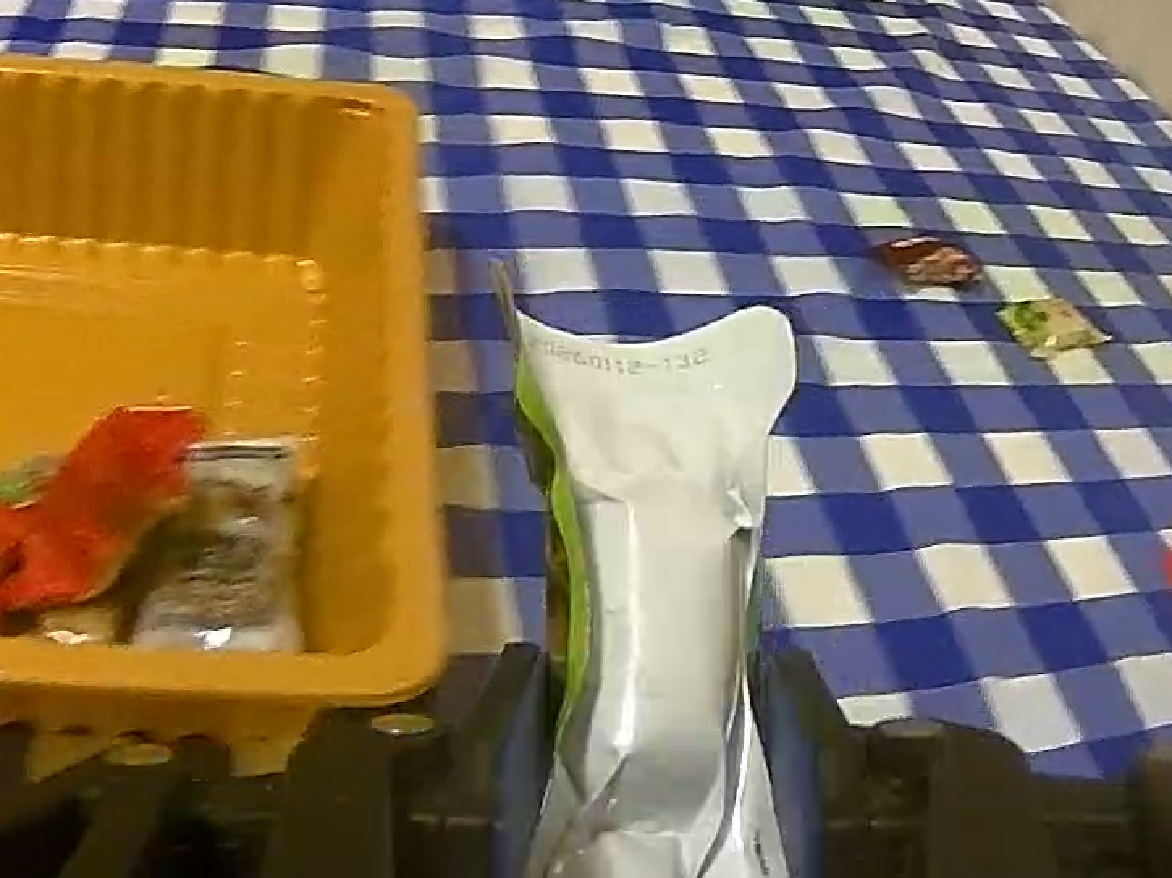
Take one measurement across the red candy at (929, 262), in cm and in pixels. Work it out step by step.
True size ≈ 4.8 cm
Edges: (874, 260), (978, 265)
Apparent size = √((978 − 874)² + (265 − 260)²) = 104 px
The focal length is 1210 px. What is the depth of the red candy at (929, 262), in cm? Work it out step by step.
Depth = focal length × true size ÷ apparent size = 1210 × 4.8 ÷ 104 = 55.8 cm
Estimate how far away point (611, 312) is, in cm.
46.9
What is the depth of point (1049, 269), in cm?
56.8
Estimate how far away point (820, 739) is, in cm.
10.7
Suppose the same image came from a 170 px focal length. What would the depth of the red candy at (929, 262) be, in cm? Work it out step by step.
Depth = focal length × true size ÷ apparent size = 170 × 4.8 ÷ 104 = 7.8 cm
